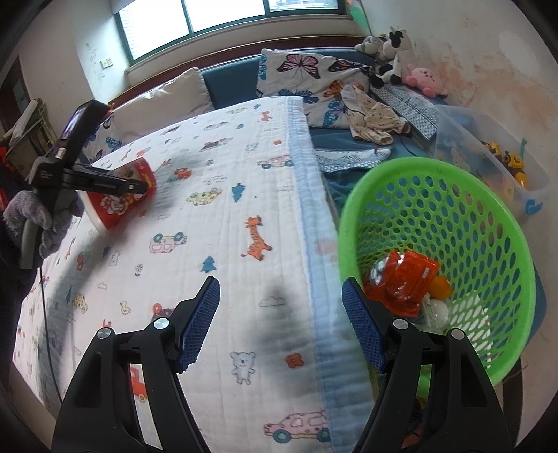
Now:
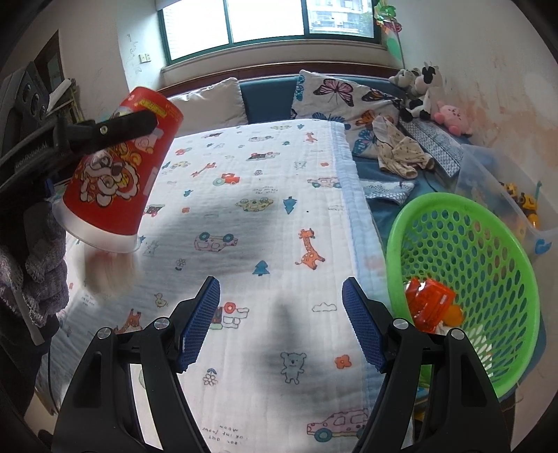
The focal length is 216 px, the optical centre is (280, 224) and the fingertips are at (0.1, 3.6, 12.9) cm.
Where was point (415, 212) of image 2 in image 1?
[375, 182]
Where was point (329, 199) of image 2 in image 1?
[278, 180]
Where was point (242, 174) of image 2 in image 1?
[195, 166]
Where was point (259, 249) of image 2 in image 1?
[206, 245]
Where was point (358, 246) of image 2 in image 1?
[309, 229]
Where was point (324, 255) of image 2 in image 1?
[271, 243]
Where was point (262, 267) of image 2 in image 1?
[209, 263]
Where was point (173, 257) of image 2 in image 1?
[132, 263]
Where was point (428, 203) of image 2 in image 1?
[392, 170]
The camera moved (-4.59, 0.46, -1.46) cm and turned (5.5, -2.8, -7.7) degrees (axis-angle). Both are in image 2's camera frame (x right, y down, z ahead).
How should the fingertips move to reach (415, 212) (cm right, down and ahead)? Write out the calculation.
In image 1: (375, 182)
Lens distortion: too large to triangulate
Estimated depth ≈ 21.7 cm
Right of the camera ≈ 15.7 cm
Down from the camera ≈ -1.5 cm
From the fingertips = (right, down, depth) − fingertips = (15.7, -1.5, 21.7) − (0.1, 3.6, 12.9) = (15.6, -5.1, 8.8) cm
Between the fingers? no
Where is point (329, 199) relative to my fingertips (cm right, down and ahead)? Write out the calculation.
In image 1: (278, 180)
Lens distortion: small
Without the rotation = (278, 180) rotated by (-5.5, 2.8, 7.7) degrees = (293, 202)
Shift in x = 293 − 329 = -36 px
Pixels from centre = 293 − 280 = 13 px
Depth = (focal length × move right − pixels from centre × move ahead) / shift = (216 × (-4.59) − 13 × (-1.46)) / (-36) = (-991.44 − (-18.98)) / (-36) = -972.46 / (-36) = 27.0 cm
Right of the camera ≈ 6.2 cm
Down from the camera ≈ -3.3 cm
From the fingertips = (right, down, depth) − fingertips = (6.2, -3.3, 27.0) − (0.1, 3.6, 12.9) = (6.1, -6.9, 14.1) cm
Between the fingers? no
